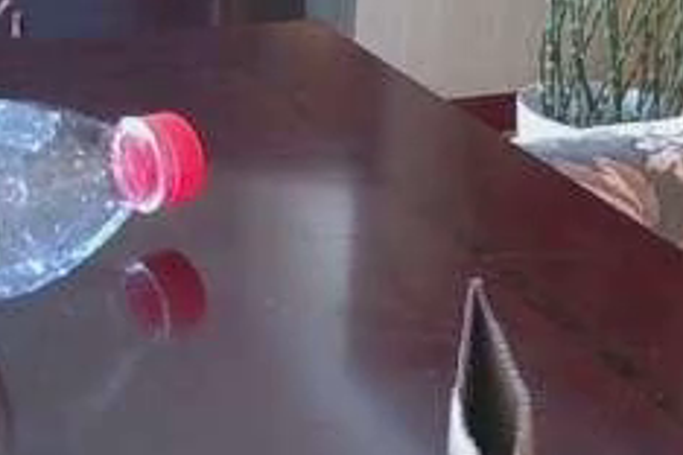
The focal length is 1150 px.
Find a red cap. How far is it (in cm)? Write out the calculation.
Pixel: (156, 153)
Edge pixels: (153, 114), (163, 204)
Apparent span = sqrt((163 - 153)^2 + (204 - 114)^2) = 91 px
Actual span ≈ 3.1 cm
Distance = focal length * actual span / apparent span = 1150 * 3.1 / 91 = 39.2 cm
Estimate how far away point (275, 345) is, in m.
0.352
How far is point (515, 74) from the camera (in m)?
2.926
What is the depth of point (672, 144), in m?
1.161
